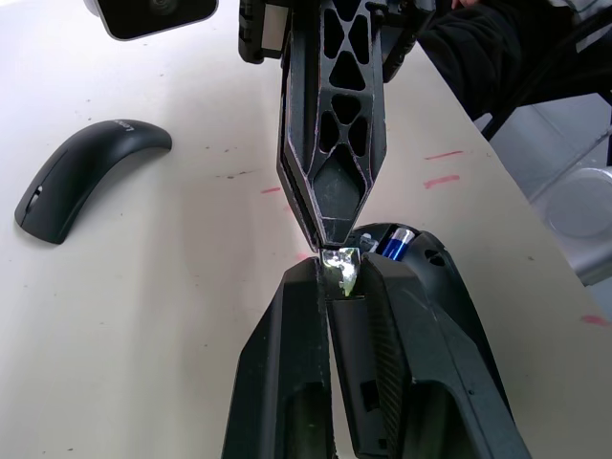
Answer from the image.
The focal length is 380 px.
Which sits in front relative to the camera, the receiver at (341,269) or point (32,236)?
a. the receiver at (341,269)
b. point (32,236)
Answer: a
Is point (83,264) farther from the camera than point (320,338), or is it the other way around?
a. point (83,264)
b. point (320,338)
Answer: a
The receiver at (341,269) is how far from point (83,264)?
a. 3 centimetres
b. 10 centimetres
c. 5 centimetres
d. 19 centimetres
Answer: d
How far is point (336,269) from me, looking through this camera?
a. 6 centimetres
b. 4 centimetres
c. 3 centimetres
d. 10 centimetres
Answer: d
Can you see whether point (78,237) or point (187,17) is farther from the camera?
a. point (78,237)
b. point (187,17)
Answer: a
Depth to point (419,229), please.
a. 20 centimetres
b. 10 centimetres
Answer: a
